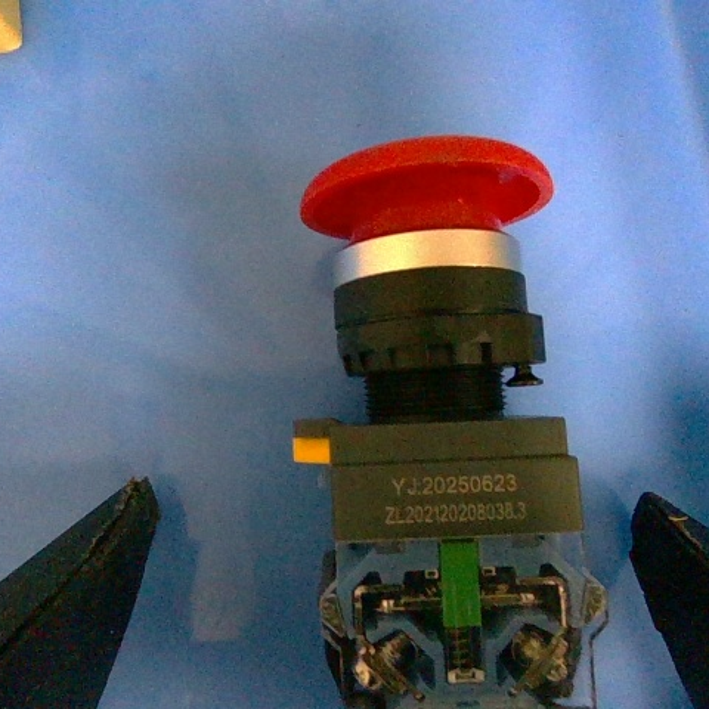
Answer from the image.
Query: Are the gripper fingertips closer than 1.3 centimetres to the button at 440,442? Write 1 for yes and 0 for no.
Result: 0
